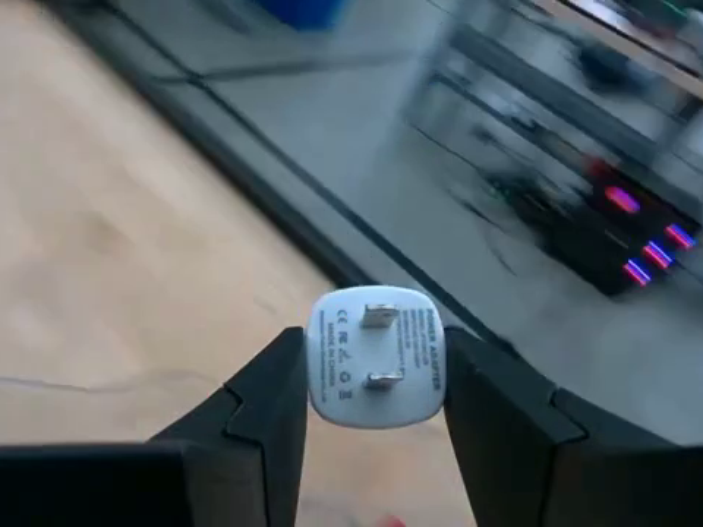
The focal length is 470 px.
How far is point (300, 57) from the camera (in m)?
2.68
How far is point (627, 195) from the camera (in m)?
2.09
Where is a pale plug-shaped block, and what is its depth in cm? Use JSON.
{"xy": [377, 359], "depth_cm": 9.4}
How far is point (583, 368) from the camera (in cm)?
174.7
